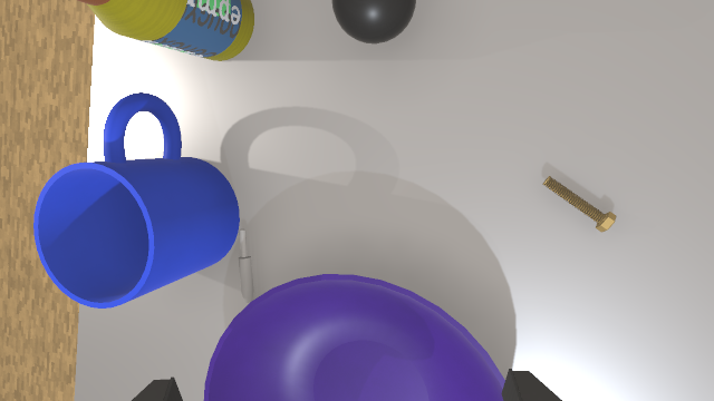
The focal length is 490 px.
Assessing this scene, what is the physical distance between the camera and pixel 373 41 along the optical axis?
248 millimetres

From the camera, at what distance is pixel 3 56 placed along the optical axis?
5.060 ft

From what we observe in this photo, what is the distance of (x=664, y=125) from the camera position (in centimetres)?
23.7

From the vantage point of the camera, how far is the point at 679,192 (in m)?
0.239

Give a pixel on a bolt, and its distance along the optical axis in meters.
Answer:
(581, 205), 0.246 meters

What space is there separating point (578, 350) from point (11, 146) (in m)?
1.823

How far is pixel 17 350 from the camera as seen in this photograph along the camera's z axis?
5.512 feet

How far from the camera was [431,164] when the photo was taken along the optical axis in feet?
0.890

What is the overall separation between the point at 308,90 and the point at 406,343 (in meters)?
0.158

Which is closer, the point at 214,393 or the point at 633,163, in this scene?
the point at 633,163

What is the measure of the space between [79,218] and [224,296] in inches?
3.86

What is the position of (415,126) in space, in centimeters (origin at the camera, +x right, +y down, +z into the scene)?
(3.3, -4.1, 27.1)

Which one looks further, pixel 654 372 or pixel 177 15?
pixel 654 372

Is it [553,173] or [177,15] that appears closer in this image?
[177,15]

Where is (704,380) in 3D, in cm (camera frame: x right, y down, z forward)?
(17.5, 9.1, 24.6)

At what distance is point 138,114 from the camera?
32.1cm

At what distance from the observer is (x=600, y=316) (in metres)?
0.256

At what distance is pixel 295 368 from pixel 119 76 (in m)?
0.221

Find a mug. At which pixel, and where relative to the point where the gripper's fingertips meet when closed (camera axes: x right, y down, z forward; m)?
[111, 223], offset (-0.148, -0.023, 0.203)
